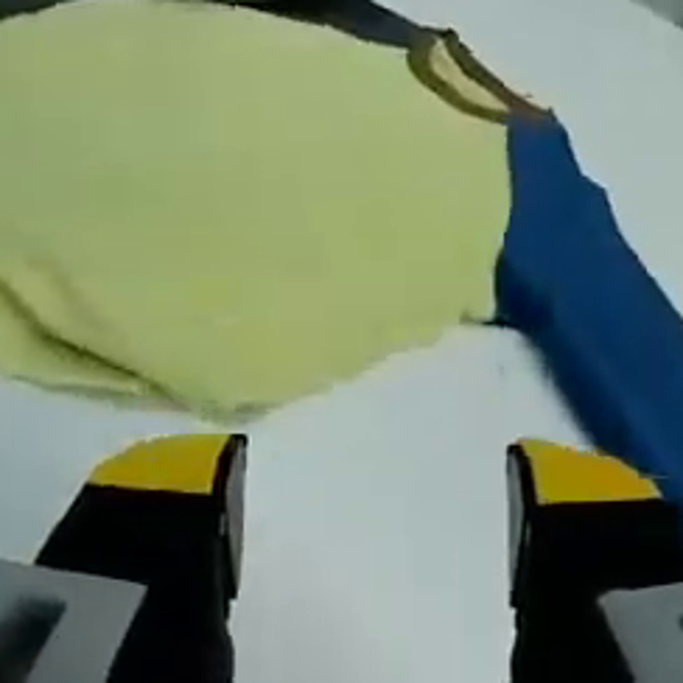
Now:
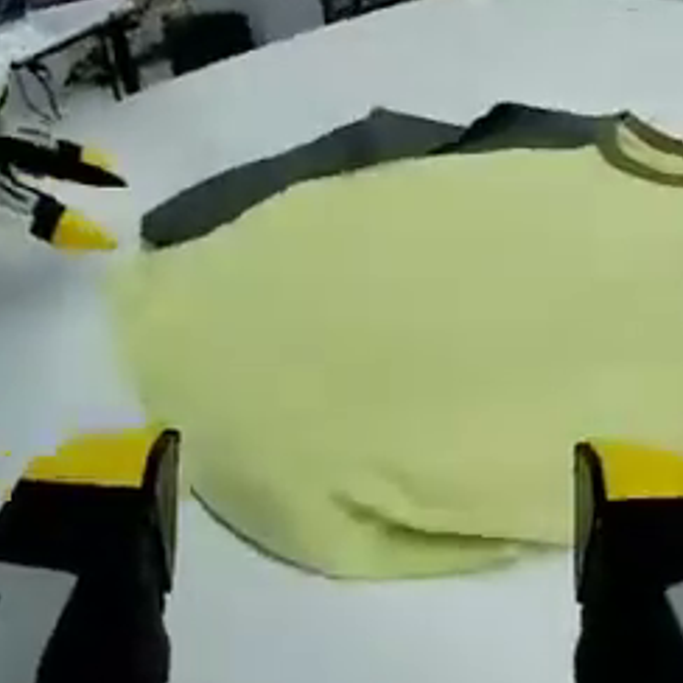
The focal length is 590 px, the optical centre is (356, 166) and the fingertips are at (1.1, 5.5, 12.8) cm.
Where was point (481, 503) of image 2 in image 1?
[131, 336]
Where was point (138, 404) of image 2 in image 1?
out of view
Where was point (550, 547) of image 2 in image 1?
[171, 396]
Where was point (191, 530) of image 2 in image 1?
out of view
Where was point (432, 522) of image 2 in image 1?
[78, 337]
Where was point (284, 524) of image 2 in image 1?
out of view
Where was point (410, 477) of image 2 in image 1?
[75, 290]
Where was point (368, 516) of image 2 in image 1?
[21, 312]
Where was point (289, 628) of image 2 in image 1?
out of view
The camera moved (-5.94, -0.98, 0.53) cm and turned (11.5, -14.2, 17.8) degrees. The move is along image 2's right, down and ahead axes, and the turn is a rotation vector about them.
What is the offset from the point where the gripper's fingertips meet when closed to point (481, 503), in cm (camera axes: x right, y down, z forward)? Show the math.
In image 1: (131, 336)
Lens distortion: too large to triangulate
Depth ≈ 20.9 cm
Right of the camera ≈ 5.1 cm
Down from the camera ≈ 13.8 cm
From the fingertips = (right, down, depth) − fingertips = (5.1, 13.8, 20.9) − (1.1, 5.5, 12.8) = (4.0, 8.3, 8.1) cm
Is that point where the fingertips would close? no
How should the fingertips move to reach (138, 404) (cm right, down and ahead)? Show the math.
In image 1: out of view, so can't triangulate
Depth ≈ 28.9 cm
Right of the camera ≈ -12.0 cm
Down from the camera ≈ 13.1 cm
From the fingertips = (right, down, depth) − fingertips = (-12.0, 13.1, 28.9) − (1.1, 5.5, 12.8) = (-13.1, 7.6, 16.1) cm
Is that point where the fingertips would close? no
